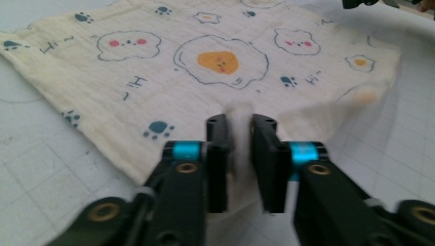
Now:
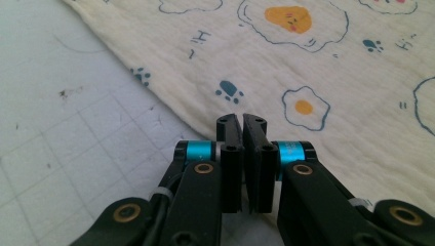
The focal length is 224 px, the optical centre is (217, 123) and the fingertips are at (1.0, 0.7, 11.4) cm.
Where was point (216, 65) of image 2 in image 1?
[150, 106]
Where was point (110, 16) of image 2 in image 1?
[45, 64]
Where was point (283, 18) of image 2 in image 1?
[213, 62]
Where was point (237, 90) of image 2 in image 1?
[168, 126]
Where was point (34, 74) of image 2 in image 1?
out of view
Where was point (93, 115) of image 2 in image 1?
[22, 165]
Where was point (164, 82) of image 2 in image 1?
[93, 122]
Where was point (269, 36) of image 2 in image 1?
[201, 78]
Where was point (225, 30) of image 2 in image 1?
[160, 75]
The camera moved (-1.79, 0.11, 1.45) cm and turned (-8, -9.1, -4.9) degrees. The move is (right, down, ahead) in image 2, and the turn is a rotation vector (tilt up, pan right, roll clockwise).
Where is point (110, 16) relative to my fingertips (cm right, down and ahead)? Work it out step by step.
Match in image 1: (45, 64)
Lens distortion: small
Corrected for the turn = (45, 64) rotated by (8, 9.1, 4.9) degrees = (96, 24)
Shift in x = 96 - 110 = -14 px
Pixels from centre = 96 - 217 = -121 px
Depth = (focal length · move right - pixels from centre · move ahead) / shift = (224 · (-1.79) - (-121) · 1.45) / (-14) = (-400.96 - (-175.45)) / (-14) = -225.51 / (-14) = 16.1 cm
Right of the camera ≈ -7.8 cm
Down from the camera ≈ -7.8 cm
Offset = (right, down, depth) - fingertips = (-7.8, -7.8, 16.1) - (1.0, 0.7, 11.4) = (-8.8, -8.5, 4.7) cm
If I closed now, would that point be between the fingertips? no
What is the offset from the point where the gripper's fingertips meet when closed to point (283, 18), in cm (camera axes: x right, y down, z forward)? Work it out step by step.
Match in image 1: (213, 62)
Lens distortion: small
Corrected for the turn = (213, 62) rotated by (8, 9.1, 4.9) degrees = (256, 27)
Shift in x = 256 - 283 = -27 px
Pixels from centre = 256 - 217 = 39 px
Depth = (focal length · move right - pixels from centre · move ahead) / shift = (224 · (-1.79) - 39 · 1.45) / (-27) = (-400.96 - 56.55) / (-27) = -457.51 / (-27) = 16.9 cm
Right of the camera = (x - centre x) · depth / focal length = (283 - 217) · 16.9 / 224 = 5.0 cm
Down from the camera = (y - centre y) · depth / focal length = (18 - 123) · 16.9 / 224 = -7.9 cm
Offset = (right, down, depth) - fingertips = (5.0, -7.9, 16.9) - (1.0, 0.7, 11.4) = (4.0, -8.6, 5.5) cm
If I closed now, would that point be between the fingertips? no
